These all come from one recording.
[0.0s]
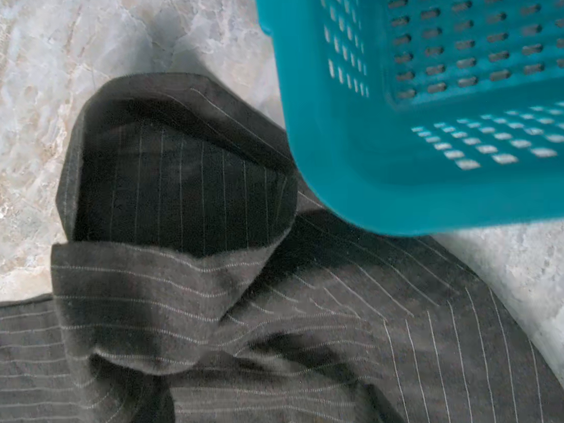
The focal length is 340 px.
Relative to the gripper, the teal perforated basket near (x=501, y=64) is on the right.
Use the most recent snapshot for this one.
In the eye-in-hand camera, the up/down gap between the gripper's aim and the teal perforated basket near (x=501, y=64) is 7.0 centimetres up.
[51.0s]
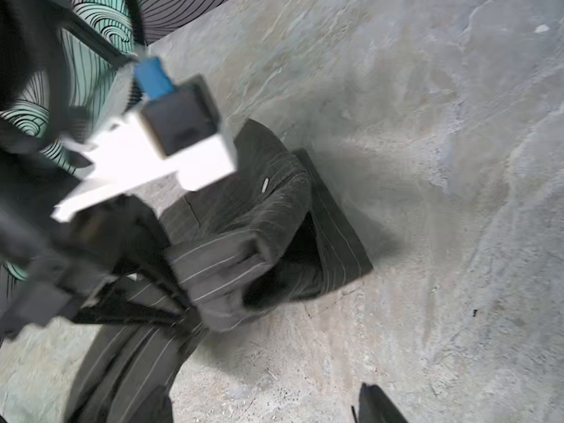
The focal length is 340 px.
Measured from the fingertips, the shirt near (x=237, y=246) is 10.9 centimetres away.
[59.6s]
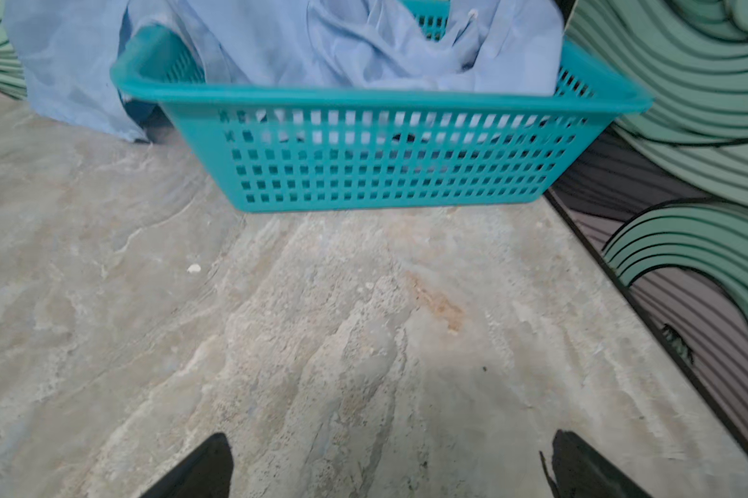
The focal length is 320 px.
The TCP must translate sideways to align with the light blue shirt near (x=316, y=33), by 6.2 centimetres to the left.
